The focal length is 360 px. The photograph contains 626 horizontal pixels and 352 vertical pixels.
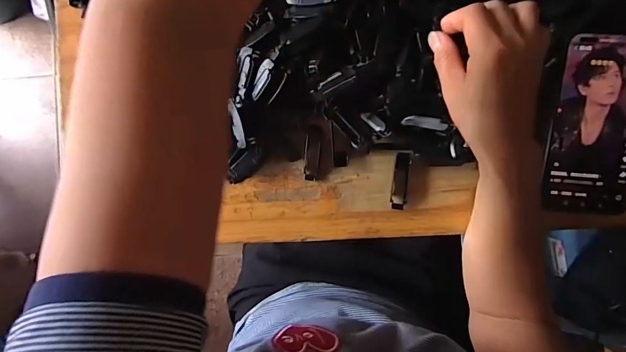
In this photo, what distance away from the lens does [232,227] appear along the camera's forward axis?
0.374 metres

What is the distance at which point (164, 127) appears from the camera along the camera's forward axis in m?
0.162

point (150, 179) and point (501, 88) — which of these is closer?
point (150, 179)

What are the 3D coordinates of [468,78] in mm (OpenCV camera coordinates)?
(119, -75, 278)

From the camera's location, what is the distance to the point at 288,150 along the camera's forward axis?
1.225 ft

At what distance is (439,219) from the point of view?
37.0 cm

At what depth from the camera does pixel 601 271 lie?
1.698 ft

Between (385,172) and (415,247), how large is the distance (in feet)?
0.611

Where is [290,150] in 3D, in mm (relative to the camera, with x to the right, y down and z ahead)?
(-24, -26, 374)

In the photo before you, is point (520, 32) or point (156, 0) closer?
point (156, 0)

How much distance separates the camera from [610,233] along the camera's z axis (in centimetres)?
51.3

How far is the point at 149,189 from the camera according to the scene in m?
0.159

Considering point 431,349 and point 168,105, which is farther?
point 431,349

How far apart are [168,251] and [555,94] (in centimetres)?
35.0

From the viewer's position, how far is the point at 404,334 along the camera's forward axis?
0.295 metres

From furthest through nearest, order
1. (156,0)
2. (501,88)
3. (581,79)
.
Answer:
(581,79), (501,88), (156,0)

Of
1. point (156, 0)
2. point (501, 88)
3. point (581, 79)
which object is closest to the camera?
point (156, 0)

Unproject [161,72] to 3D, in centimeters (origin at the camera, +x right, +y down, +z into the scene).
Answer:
(-6.7, -4.5, 15.9)

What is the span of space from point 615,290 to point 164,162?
61.8 centimetres

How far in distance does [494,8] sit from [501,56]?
0.155 feet

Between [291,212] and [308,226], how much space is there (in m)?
0.022

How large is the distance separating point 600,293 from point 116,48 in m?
0.648

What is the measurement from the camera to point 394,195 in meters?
0.368
